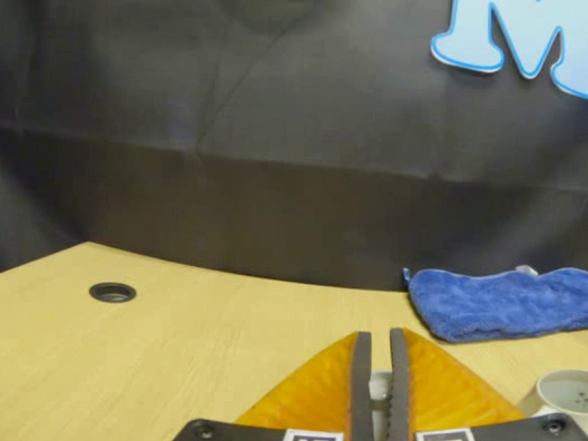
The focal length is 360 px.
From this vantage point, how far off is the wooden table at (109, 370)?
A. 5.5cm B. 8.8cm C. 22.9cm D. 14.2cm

C.

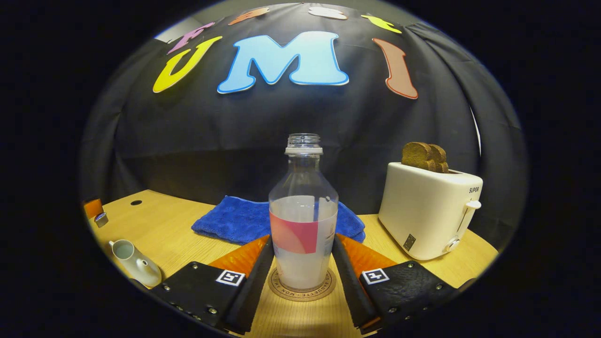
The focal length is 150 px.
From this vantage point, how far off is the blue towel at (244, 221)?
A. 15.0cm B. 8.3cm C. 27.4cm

C.

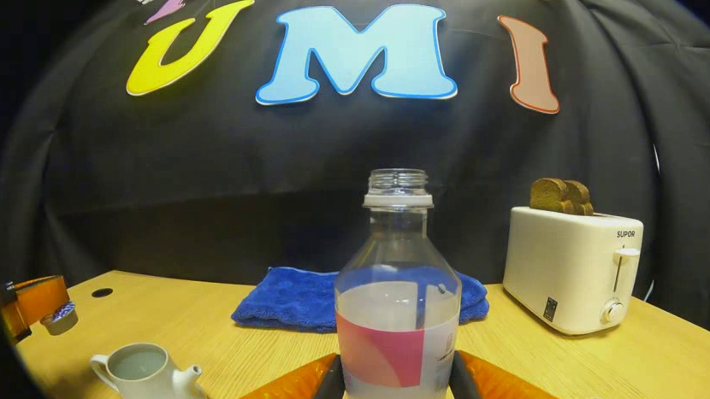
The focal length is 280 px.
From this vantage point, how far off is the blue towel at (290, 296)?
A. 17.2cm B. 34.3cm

B.

